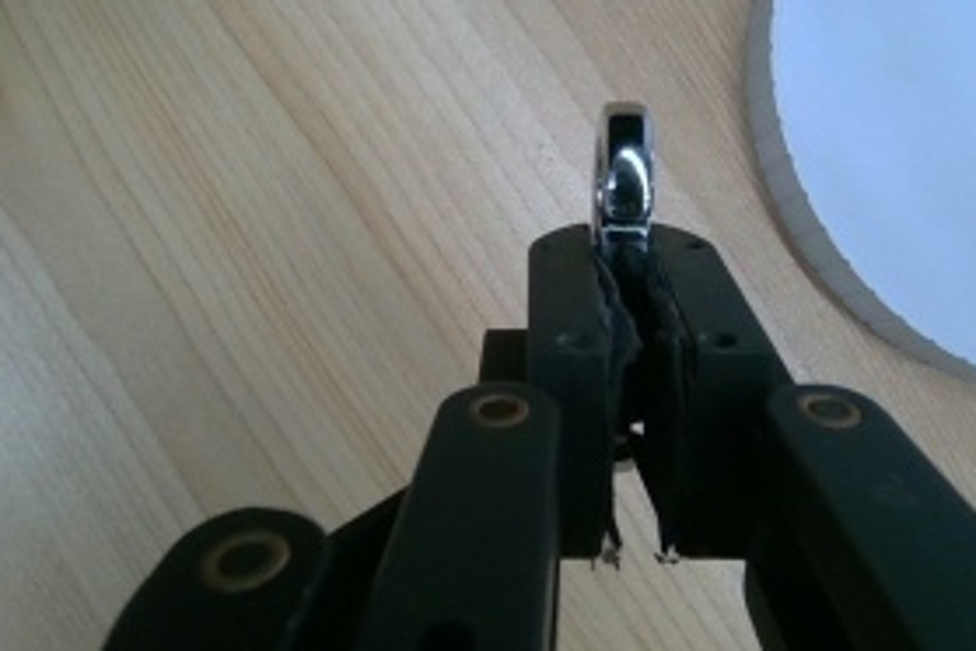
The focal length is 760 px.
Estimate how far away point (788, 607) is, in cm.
6.9
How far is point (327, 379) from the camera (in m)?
0.182
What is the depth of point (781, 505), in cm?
6.8
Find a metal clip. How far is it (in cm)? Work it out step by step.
Location: (627, 138)
Edges: (621, 244), (628, 104)
Apparent span = √((628 - 621)² + (244 - 104)²) = 140 px
Physical span ≈ 1.9 cm
Distance from the camera = focal length · physical span / apparent span = 760 · 1.9 / 140 = 10.3 cm
